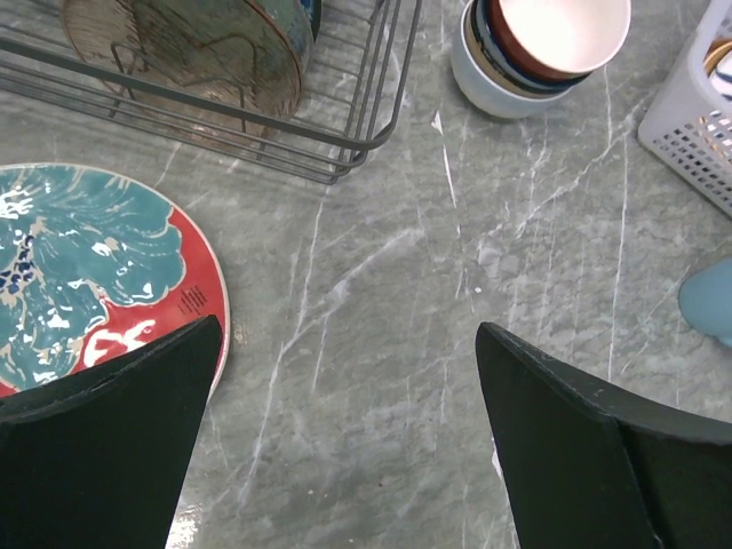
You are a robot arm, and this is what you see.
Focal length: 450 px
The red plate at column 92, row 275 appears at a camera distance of 296 millimeters.
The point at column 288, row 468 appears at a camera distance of 315 millimeters.
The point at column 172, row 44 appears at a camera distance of 304 millimeters.
